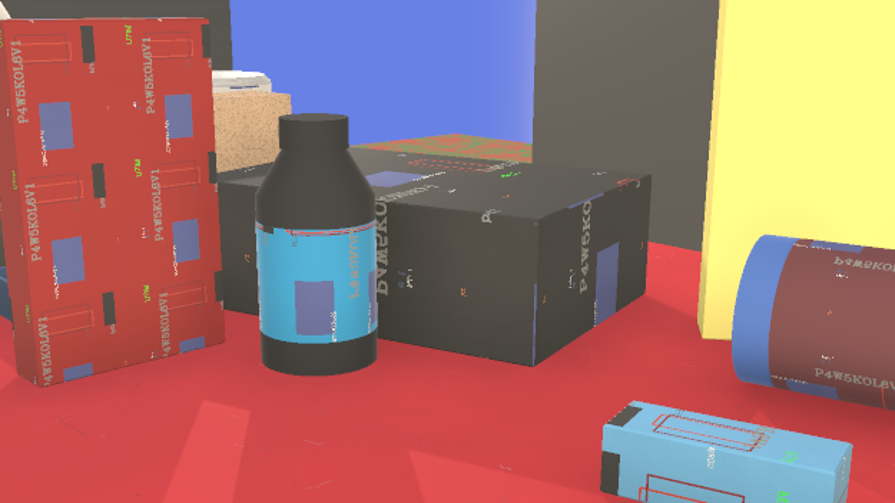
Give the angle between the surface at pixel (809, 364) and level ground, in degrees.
approximately 70 deg
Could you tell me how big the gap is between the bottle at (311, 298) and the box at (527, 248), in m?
approximately 0.010 metres
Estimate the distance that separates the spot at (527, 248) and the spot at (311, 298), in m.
approximately 0.095 metres
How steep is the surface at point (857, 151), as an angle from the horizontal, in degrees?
approximately 90 deg
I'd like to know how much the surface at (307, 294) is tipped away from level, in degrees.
approximately 90 deg
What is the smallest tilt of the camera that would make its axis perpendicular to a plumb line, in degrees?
approximately 13 deg
